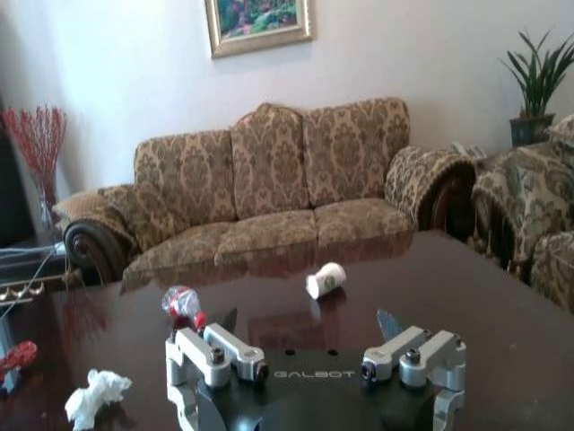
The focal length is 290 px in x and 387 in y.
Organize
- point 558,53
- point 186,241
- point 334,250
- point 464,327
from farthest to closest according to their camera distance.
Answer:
point 558,53 > point 186,241 > point 334,250 > point 464,327

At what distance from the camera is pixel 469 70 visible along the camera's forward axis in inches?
89.93

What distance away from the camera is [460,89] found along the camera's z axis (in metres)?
2.311

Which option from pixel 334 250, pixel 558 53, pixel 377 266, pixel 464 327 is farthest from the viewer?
pixel 558 53

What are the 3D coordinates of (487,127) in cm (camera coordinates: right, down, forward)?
(161.0, -56.2, 234.6)

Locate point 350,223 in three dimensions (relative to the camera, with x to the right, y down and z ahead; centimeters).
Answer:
(33.7, 1.1, 161.7)

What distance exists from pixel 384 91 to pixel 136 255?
2017 mm

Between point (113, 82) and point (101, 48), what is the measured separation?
0.212 m

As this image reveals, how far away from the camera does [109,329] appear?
0.833 m

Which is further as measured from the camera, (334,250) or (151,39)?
(151,39)

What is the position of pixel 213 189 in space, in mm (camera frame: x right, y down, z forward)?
(-564, -169, 2152)

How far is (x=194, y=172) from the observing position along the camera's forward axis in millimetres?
2159

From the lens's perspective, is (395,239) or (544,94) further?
(544,94)

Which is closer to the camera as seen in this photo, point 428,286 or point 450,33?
point 428,286

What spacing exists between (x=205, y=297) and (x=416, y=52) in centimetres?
219.6

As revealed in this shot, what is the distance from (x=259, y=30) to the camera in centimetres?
230.9

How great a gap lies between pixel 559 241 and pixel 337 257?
0.845 m

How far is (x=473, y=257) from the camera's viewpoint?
0.891m

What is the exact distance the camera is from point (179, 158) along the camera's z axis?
2167 millimetres

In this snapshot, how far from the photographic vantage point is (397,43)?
2.281 metres

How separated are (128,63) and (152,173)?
789mm

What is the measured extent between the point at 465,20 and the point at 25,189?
3.852 m

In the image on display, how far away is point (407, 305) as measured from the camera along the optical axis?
2.320ft
